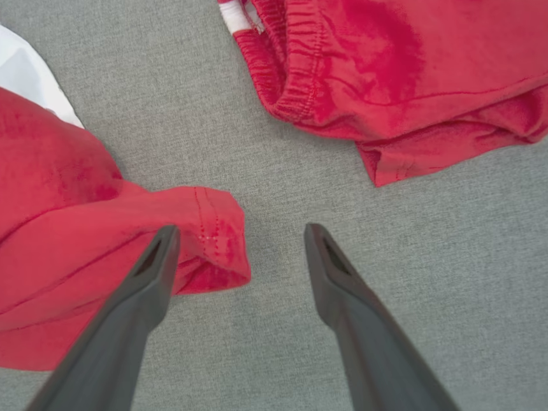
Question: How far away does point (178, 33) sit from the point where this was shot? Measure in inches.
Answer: 8.0 inches

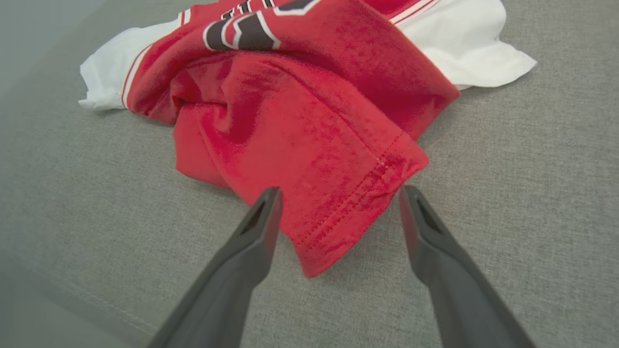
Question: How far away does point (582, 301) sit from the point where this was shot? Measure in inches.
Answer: 5.1 inches

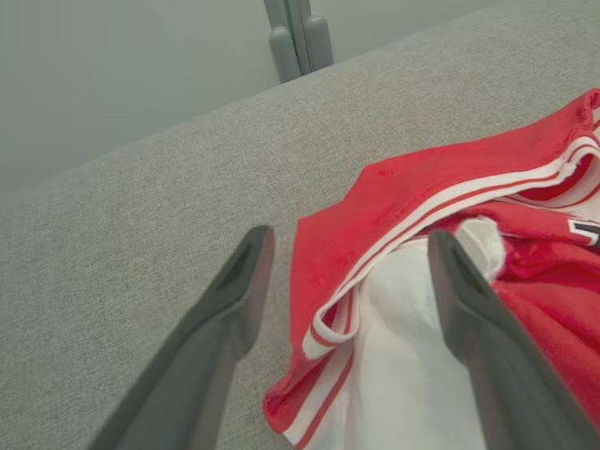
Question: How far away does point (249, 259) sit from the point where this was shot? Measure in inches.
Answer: 3.7 inches

